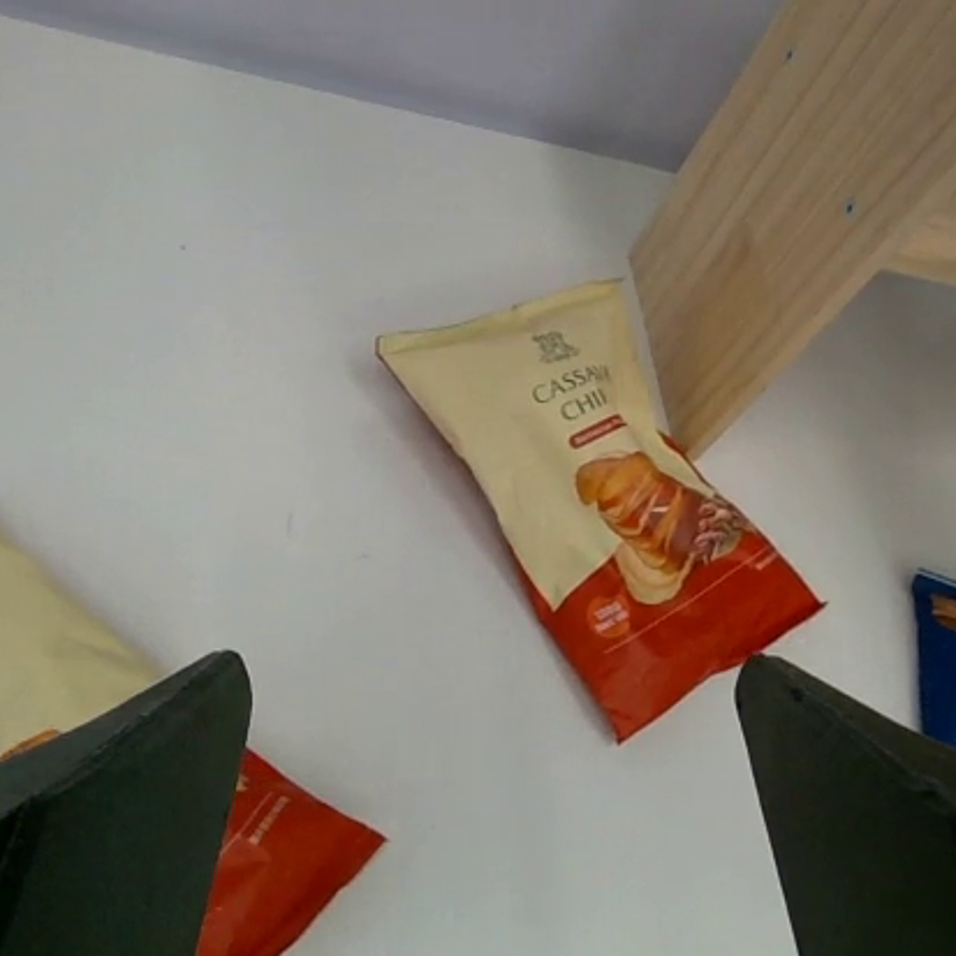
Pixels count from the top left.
<question>do i go right to grab the bag at pixel (656, 584)?
a. Yes
b. No</question>
<answer>a</answer>
<question>How far should I advance the hand so its fingertips are level with the bag at pixel (656, 584)?
a. 129 millimetres
b. 64 millimetres
c. 260 millimetres
d. 521 millimetres</question>
<answer>c</answer>
